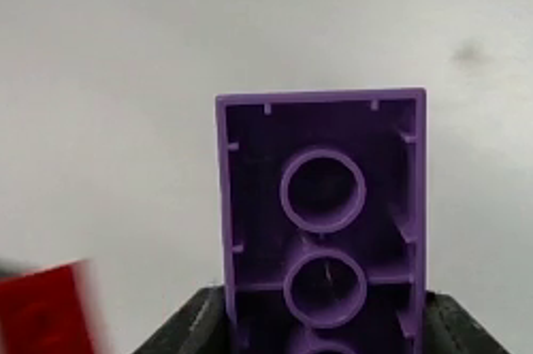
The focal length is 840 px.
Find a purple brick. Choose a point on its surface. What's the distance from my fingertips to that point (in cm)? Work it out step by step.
Where the fingertips would meet: pixel (325, 310), depth ≈ 14.9 cm
Purple brick: pixel (320, 169), depth ≈ 13.3 cm
Ahead = object depth - fingertip depth = 13.3 - 14.9 = -1.6 cm
Right of the fingertips ≈ -0.1 cm
Down from the fingertips ≈ -2.4 cm
Straight-line distance = √(ahead² + right² + down²) = √((-1.6)² + (-0.1)² + (-2.4)²) = 2.9 cm
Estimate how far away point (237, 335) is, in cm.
13.5
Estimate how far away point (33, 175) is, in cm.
53.0
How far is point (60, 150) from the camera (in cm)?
52.5
